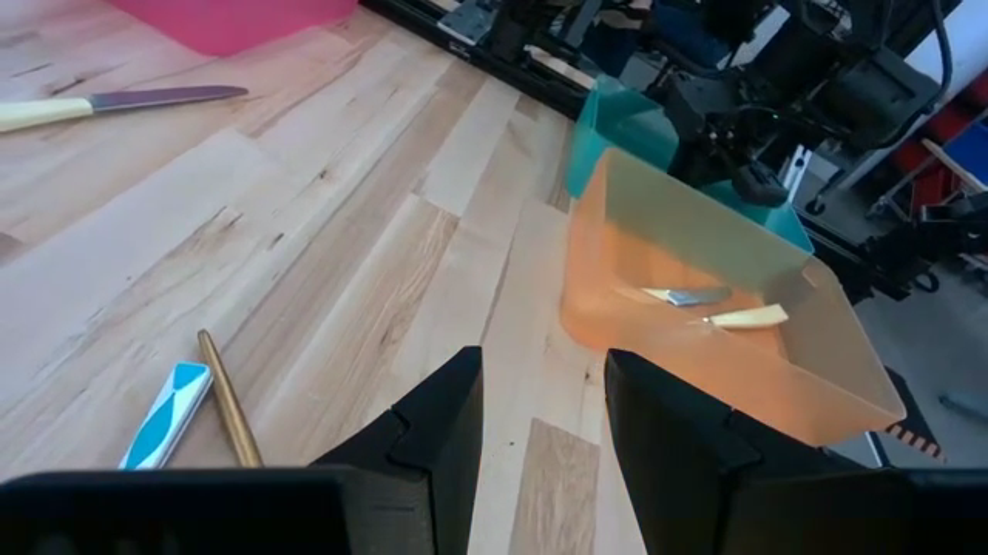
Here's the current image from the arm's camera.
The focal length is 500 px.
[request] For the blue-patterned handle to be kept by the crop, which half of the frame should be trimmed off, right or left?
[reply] right
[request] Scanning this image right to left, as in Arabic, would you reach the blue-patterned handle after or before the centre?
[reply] after
